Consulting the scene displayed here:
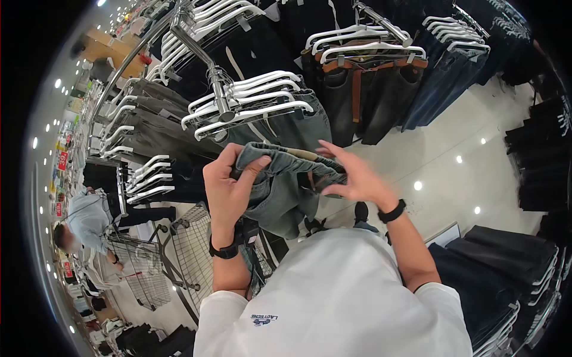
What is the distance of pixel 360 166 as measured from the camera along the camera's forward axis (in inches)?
13.63

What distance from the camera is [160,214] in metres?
1.744

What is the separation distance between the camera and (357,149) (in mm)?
1470

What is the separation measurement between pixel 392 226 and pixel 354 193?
0.121 metres

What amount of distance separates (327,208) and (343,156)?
114.8 centimetres

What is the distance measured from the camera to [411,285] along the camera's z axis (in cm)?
32.2

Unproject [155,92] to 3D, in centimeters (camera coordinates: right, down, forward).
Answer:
(-69.6, -46.5, 55.0)

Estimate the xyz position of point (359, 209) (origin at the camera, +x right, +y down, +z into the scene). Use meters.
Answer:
(0.452, 0.149, 1.436)

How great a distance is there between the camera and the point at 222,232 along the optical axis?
0.259m

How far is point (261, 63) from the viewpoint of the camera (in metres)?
0.493

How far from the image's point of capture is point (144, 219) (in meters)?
1.609

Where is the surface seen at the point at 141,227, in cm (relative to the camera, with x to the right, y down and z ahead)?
(-251.6, 56.6, 196.2)

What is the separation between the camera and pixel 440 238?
1.249 metres

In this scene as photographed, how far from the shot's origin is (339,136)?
1.193 m

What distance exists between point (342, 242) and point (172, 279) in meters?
2.356

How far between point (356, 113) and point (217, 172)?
0.797 m

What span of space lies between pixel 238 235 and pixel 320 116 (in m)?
0.514
